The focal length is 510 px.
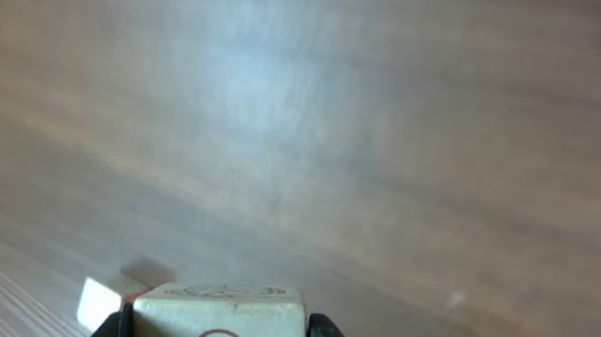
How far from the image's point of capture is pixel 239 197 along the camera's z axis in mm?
307

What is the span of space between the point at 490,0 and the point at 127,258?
0.265m

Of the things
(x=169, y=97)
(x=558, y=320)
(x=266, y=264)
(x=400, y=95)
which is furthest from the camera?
(x=169, y=97)

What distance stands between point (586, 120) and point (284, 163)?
146mm

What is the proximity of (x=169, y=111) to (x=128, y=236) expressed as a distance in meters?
0.090

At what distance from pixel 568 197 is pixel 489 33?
0.278ft

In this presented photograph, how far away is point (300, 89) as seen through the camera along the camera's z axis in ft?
0.970

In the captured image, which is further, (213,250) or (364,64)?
(213,250)

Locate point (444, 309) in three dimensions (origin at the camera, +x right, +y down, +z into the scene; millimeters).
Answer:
(69, 69, 265)

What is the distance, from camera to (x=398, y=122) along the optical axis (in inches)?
10.86

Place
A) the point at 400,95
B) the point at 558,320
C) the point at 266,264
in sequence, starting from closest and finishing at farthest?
the point at 558,320 → the point at 400,95 → the point at 266,264

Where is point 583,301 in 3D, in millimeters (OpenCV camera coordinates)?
(122, 58, 245)

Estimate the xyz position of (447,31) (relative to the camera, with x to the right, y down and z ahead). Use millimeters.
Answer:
(73, -69, 268)

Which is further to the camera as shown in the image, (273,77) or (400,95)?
(273,77)

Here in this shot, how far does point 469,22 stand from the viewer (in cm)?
26.5

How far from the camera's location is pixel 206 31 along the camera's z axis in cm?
32.0

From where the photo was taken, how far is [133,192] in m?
0.335

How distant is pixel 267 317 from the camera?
0.087 metres

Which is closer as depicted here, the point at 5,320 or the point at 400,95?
the point at 400,95

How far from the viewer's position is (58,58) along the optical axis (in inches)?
14.41

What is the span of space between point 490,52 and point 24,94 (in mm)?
334

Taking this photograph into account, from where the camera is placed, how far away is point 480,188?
0.261 meters

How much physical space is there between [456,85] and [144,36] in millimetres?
204
